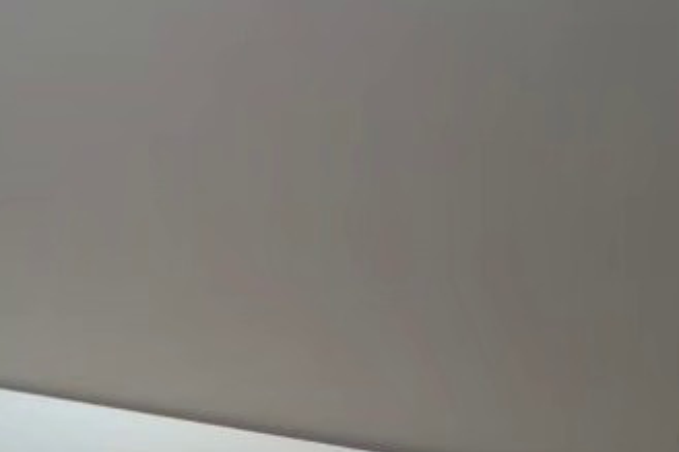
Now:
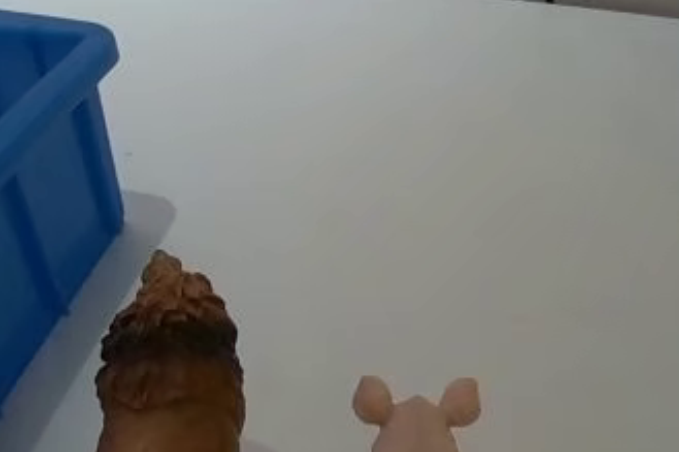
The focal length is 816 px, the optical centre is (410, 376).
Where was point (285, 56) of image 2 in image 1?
out of view
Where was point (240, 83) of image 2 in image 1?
out of view
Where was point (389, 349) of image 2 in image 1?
out of view
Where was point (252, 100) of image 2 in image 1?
out of view
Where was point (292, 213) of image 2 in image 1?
out of view
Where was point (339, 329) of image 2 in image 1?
out of view
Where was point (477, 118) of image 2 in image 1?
out of view
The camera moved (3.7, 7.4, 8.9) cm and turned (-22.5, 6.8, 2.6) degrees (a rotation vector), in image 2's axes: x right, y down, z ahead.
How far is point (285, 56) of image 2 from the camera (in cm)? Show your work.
Match in image 1: out of view, so can't triangulate
Depth by eye ≈ 41.5 cm
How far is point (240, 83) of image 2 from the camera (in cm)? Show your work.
Match in image 1: out of view, so can't triangulate
Depth by eye ≈ 39.6 cm
